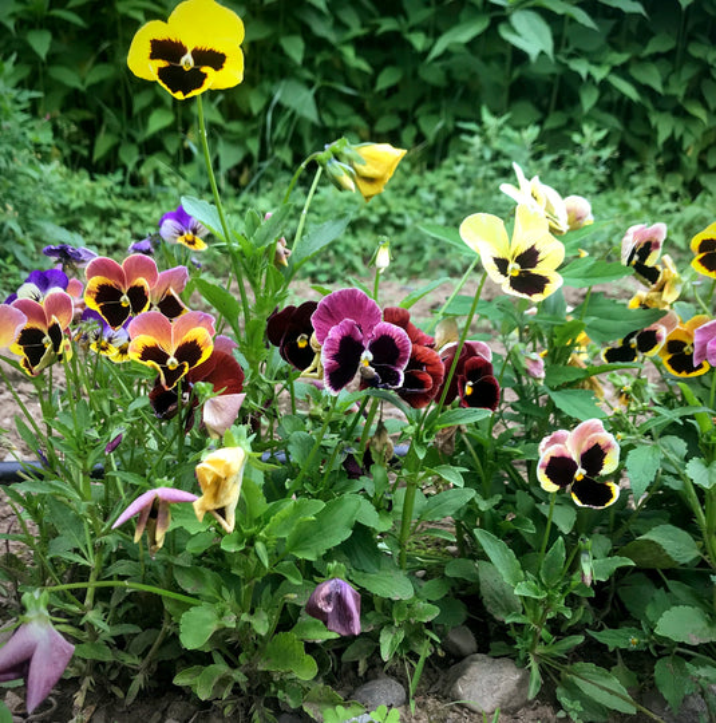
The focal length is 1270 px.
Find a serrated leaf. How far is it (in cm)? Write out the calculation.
Location: (601, 687)
Endpoints: (570, 666), (636, 711)
Size in pixels = sqrt((636 - 570)^2 + (711 - 666)^2) = 80 px
Physical size ≈ 4.8 cm
Depth = focal length * physical size / size in pixels = 1270 * 4.8 / 80 = 76.2 cm
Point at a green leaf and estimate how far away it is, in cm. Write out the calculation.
Location: (661, 548)
Endpoints: (620, 550), (696, 546)
Size in pixels = sqrt((696 - 620)^2 + (550 - 546)^2) = 76 px
Physical size ≈ 4.7 cm
Depth = focal length * physical size / size in pixels = 1270 * 4.7 / 76 = 78.5 cm
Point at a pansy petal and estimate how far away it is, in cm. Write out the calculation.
Location: (341, 355)
Endpoints: (333, 392), (349, 319)
Size in pixels = sqrt((349 - 333)^2 + (392 - 319)^2) = 75 px
Physical size ≈ 4.0 cm
Depth = focal length * physical size / size in pixels = 1270 * 4.0 / 75 = 67.7 cm
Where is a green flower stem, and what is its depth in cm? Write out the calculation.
Location: (221, 206)
Endpoints: (197, 97), (248, 319)
Size in pixels = sqrt((248 - 197)^2 + (319 - 97)^2) = 228 px
Physical size ≈ 12.7 cm
Depth = focal length * physical size / size in pixels = 1270 * 12.7 / 228 = 70.7 cm
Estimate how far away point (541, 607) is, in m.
0.76
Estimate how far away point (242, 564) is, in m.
0.70
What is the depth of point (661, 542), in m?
0.78
